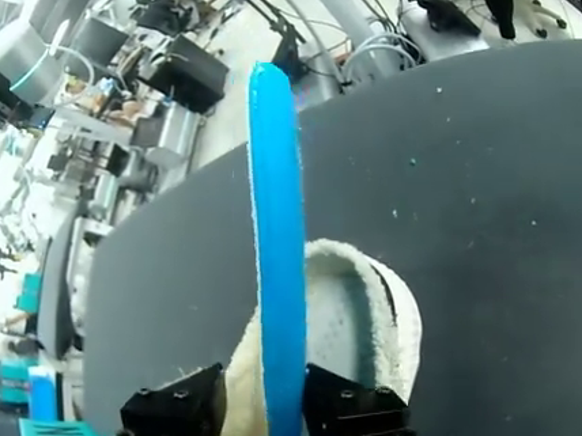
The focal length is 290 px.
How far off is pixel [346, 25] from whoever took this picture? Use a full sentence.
From the viewpoint of this photo, pixel [346, 25] is 0.760 m away.

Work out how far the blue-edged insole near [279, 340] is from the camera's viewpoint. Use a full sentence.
The blue-edged insole near [279, 340] appears at a camera distance of 0.074 m.

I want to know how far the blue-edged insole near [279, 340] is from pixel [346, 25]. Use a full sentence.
The straight-line distance between the blue-edged insole near [279, 340] and pixel [346, 25] is 0.971 m.

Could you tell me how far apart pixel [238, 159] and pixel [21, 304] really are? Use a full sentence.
Taking depth into account, pixel [238, 159] and pixel [21, 304] are 2.803 m apart.

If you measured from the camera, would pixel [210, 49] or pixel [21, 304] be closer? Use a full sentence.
Of pixel [210, 49] and pixel [21, 304], the camera is closer to pixel [21, 304].

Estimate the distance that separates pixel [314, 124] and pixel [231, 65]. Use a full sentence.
Pixel [314, 124] and pixel [231, 65] sit about 2.273 m from each other.

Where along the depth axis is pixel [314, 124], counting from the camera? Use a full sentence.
In this image, the depth of pixel [314, 124] is roughly 0.237 m.

